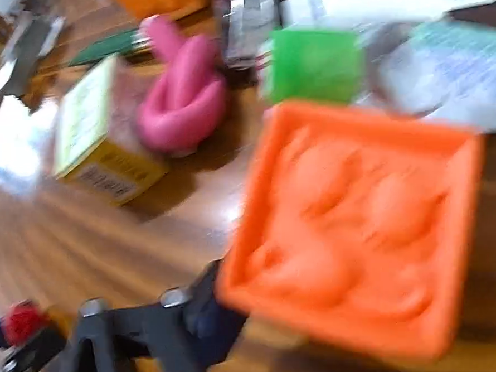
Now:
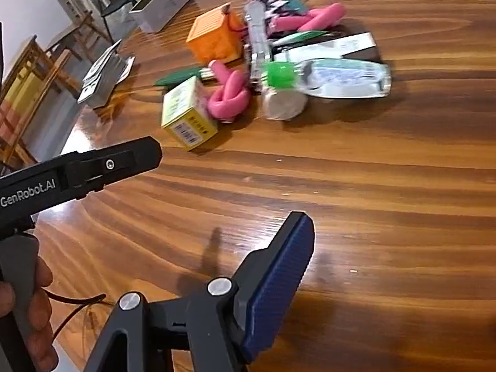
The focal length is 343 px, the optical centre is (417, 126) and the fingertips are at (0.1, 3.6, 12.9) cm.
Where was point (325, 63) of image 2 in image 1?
[438, 39]
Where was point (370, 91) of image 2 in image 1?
out of view
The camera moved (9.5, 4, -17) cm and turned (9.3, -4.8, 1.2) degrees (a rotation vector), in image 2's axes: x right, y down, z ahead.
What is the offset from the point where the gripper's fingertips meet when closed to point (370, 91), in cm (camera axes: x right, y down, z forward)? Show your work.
Match in image 1: out of view, so can't triangulate
Depth by eye ≈ 28.1 cm
Right of the camera = (x - centre x) × depth / focal length = (370 - 417) × 28.1 / 343 = -3.9 cm
Down from the camera = (y - centre y) × depth / focal length = (91 - 126) × 28.1 / 343 = -2.9 cm
From the fingertips = (right, down, depth) - fingertips = (-3.9, -2.9, 28.1) - (0.1, 3.6, 12.9) = (-4.0, -6.5, 15.2) cm
Would the fingertips close on that exact spot? no
